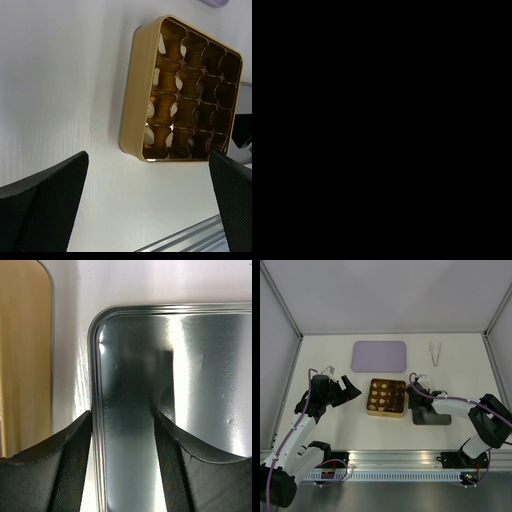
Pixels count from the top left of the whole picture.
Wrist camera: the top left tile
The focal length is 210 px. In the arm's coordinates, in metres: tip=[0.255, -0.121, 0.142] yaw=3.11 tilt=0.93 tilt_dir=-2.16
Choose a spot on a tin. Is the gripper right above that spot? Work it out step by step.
Tin: pixel (135, 94)
Where the gripper would land: (85, 131)
Offset right in the picture ≈ 0.057 m
Offset up in the picture ≈ 0.045 m
Picture right, in the arm's axes = (cos(yaw), sin(yaw)) = (cos(3.11), sin(3.11)) = (-1.000, 0.032)
Picture up, in the arm's axes = (-sin(yaw), cos(yaw)) = (-0.032, -1.000)
Move = offset right × picture right + offset up × picture up = 0.057 × (-1.000, 0.032) + 0.045 × (-0.032, -1.000) = (-0.058, -0.043) m
Goal = tip + move = (0.255, -0.121) + (-0.058, -0.043) = (0.197, -0.164) m
Distance to move = √((-0.058)² + (-0.043)²) = 0.072 m
Lined up (within 0.02 m)? 0.072 ≥ 0.02, so no
